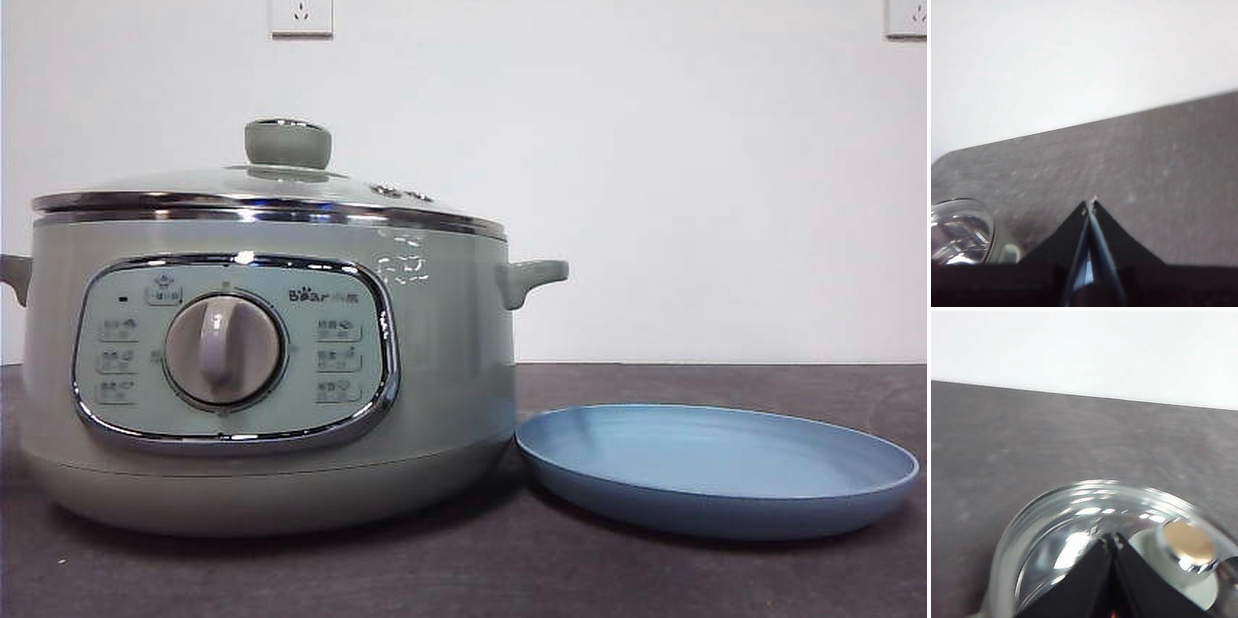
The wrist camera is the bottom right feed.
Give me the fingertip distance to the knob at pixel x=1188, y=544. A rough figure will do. Approx. 13 centimetres.
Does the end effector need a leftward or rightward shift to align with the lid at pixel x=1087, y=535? Left.
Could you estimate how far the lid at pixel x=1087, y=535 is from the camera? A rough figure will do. Approx. 36 centimetres.
